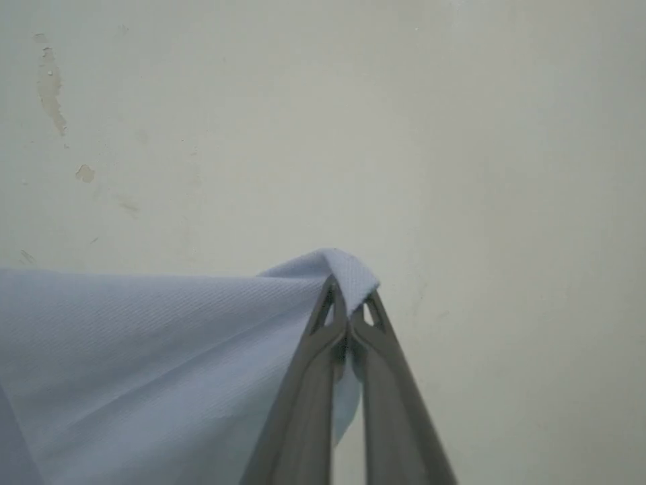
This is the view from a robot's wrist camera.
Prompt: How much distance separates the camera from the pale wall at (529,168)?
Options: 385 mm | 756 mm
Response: 385 mm

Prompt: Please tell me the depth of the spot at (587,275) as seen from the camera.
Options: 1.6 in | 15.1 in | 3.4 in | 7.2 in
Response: 15.1 in

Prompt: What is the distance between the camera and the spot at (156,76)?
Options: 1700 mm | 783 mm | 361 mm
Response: 361 mm

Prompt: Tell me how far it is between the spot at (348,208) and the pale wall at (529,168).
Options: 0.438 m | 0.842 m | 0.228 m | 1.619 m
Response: 0.228 m

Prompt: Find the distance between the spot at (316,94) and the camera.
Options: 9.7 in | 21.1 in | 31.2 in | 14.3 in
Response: 14.3 in

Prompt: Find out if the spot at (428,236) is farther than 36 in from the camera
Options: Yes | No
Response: No

